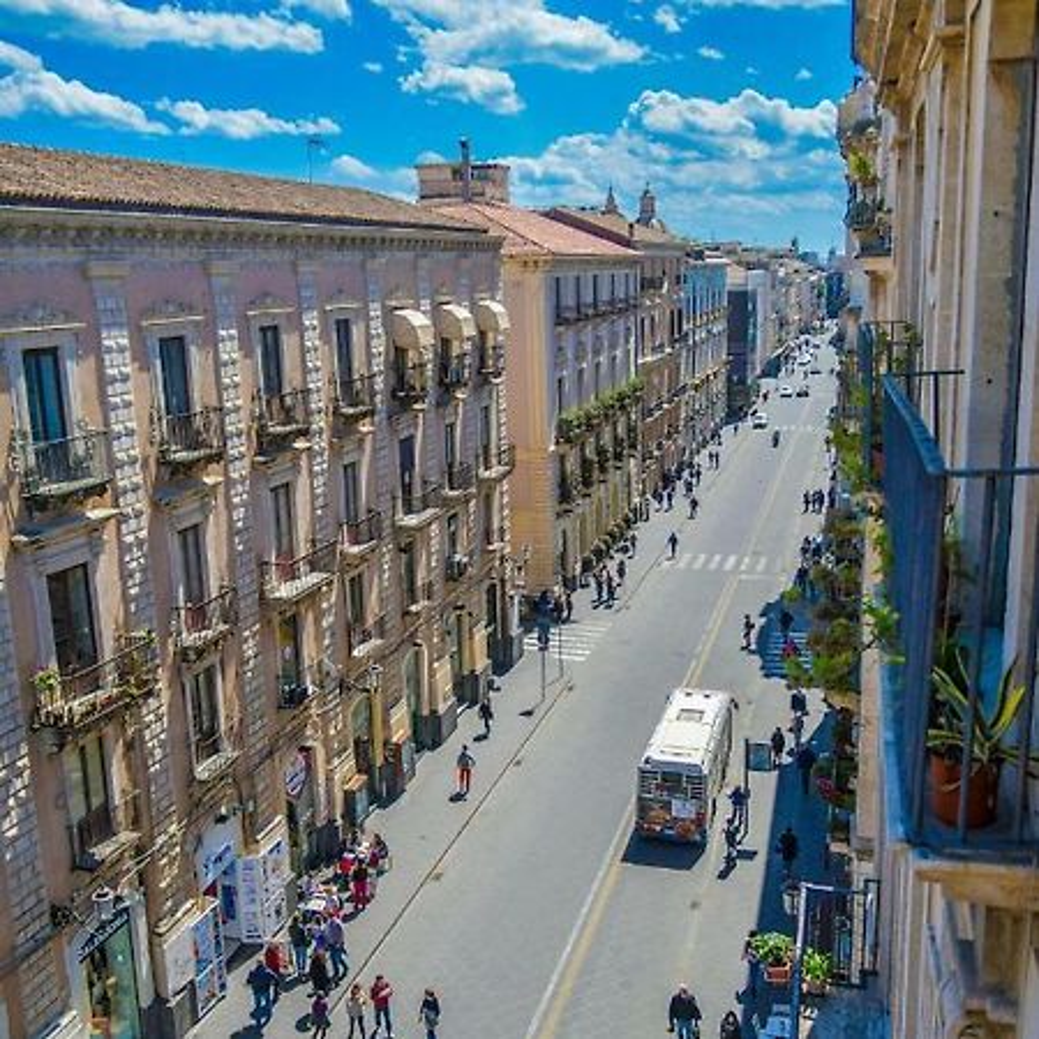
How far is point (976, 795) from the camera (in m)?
4.965
